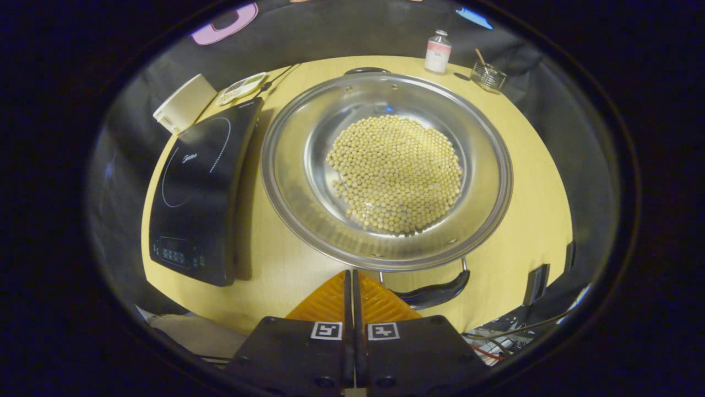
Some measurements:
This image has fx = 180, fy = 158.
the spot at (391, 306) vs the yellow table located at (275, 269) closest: The spot at (391, 306).
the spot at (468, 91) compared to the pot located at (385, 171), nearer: The pot located at (385, 171).
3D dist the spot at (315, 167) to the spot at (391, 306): 18.7cm.
